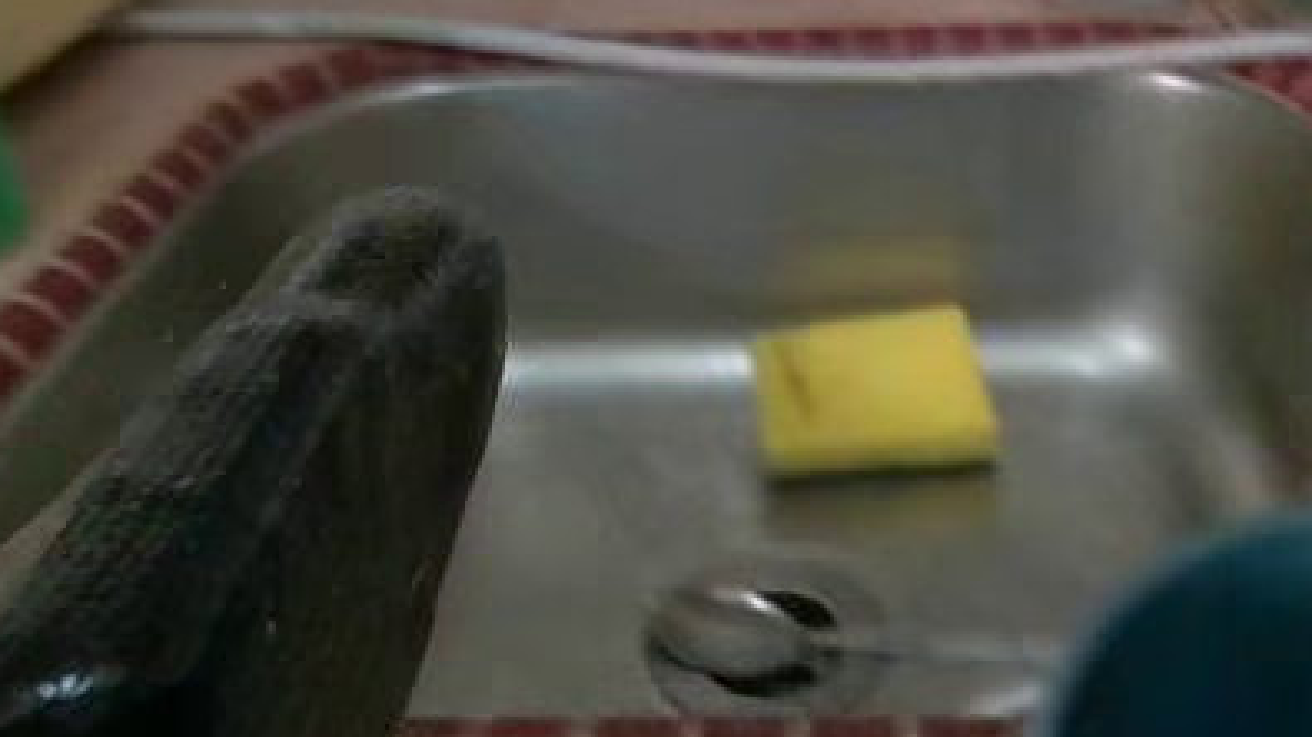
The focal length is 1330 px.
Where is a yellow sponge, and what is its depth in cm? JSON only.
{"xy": [881, 390], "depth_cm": 54.1}
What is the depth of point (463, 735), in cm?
23.9
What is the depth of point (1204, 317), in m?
0.540
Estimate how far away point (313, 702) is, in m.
0.069
